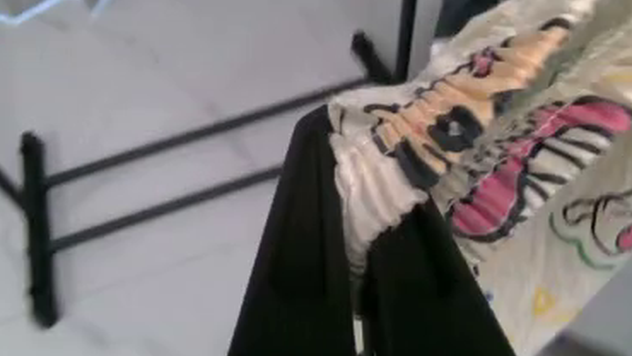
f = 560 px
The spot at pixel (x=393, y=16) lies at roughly 126.9 centimetres from the camera.
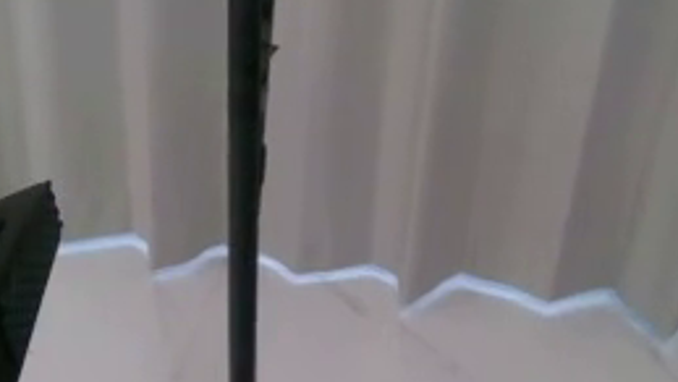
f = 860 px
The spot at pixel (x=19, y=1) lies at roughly 128.9 centimetres from the camera.
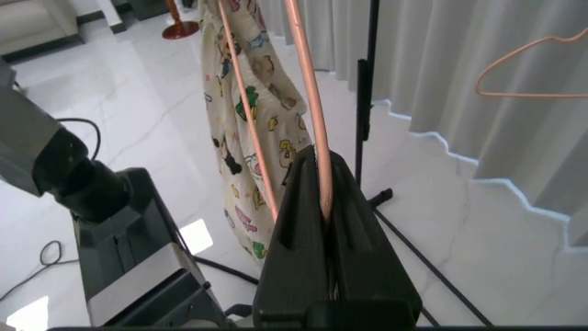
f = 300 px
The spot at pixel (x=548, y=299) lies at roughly 100.8 centimetres from the camera.
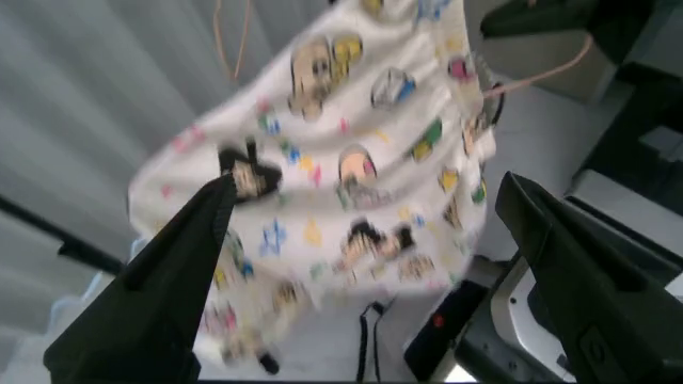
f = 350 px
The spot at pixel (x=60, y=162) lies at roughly 110.8 centimetres from the camera.
